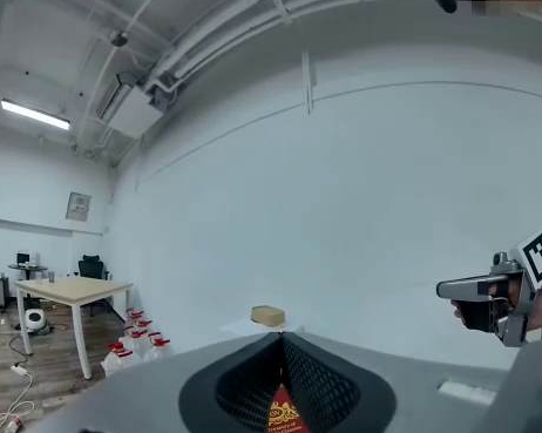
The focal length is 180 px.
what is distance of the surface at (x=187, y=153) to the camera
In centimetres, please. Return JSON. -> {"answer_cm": 174.6}
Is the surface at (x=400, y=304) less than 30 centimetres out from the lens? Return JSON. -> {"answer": false}
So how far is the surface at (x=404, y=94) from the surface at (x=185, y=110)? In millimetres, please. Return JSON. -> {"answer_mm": 2431}
